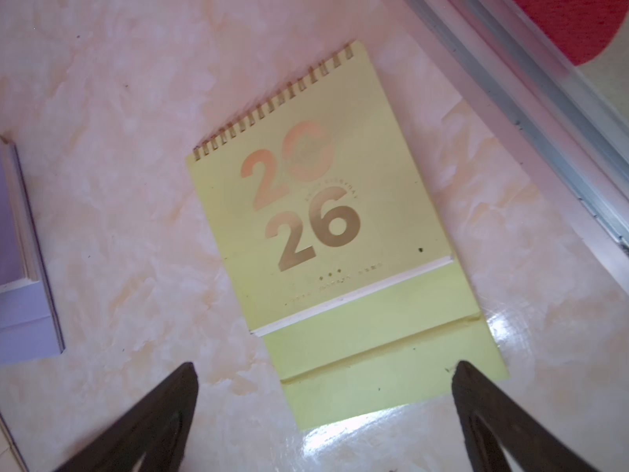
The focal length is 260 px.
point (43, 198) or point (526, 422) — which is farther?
point (43, 198)

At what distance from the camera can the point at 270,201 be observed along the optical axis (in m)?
0.191

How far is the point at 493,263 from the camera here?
16.0 cm

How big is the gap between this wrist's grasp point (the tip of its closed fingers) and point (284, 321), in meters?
0.107

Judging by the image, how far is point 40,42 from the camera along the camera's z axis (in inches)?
10.27

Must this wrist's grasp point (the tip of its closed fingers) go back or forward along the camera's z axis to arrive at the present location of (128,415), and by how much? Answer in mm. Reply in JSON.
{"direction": "back", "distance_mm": 22}

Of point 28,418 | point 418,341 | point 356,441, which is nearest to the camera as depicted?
point 418,341

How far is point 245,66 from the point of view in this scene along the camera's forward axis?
0.650ft

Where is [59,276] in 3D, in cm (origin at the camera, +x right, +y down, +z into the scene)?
(-26.2, 3.8, 28.2)

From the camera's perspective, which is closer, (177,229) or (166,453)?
(166,453)

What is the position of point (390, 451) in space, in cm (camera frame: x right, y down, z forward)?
(5.5, 14.5, 19.3)

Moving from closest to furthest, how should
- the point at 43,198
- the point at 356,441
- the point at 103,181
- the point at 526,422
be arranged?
the point at 526,422
the point at 356,441
the point at 103,181
the point at 43,198

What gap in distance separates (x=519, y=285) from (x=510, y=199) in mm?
49

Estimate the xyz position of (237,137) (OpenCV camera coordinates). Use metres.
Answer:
(-0.056, -0.068, 0.193)

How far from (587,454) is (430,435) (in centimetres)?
8.8

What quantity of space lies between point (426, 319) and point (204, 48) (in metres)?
0.251

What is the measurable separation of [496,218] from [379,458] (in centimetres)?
17.8

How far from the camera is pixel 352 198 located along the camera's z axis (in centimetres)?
17.2

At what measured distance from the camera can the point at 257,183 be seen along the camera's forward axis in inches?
7.57

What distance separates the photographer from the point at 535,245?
152 mm

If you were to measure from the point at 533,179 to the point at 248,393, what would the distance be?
9.86 inches

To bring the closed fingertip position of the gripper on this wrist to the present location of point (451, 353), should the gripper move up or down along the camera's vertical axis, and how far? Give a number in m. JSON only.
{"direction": "down", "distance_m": 0.023}

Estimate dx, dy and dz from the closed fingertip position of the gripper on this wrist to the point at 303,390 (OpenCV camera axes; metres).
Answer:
(-0.011, 0.063, 0.111)

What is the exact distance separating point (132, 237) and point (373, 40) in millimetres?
251

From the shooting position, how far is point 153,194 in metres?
0.236

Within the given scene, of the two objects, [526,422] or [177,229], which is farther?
[177,229]

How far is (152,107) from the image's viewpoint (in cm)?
22.8
